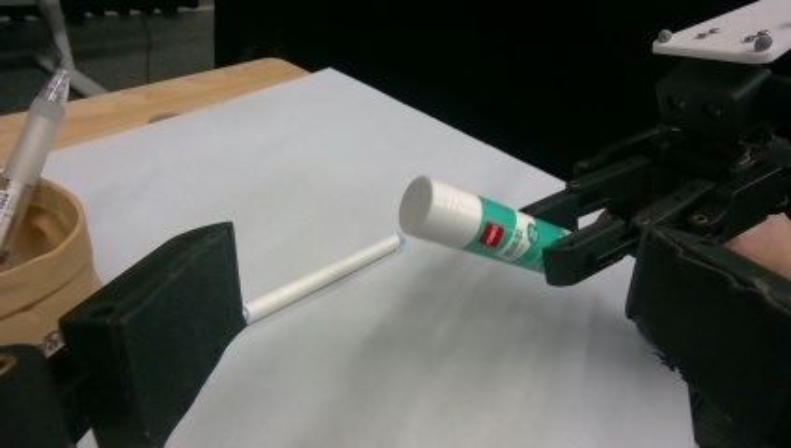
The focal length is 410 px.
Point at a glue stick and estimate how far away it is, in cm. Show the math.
Position in the image: (448, 217)
Edge pixels: (471, 251), (490, 201)
Size in pixels = sqrt((490 - 471)**2 + (251 - 201)**2) = 53 px
True size ~ 2.3 cm
Distance = focal length * true size / size in pixels = 410 * 2.3 / 53 = 17.8 cm
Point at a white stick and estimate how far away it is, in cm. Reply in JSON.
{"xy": [290, 294], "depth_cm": 26.0}
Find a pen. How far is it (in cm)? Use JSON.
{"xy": [21, 174], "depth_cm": 17.6}
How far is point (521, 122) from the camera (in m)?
1.06
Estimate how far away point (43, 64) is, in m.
1.45
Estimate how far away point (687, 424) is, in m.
0.28
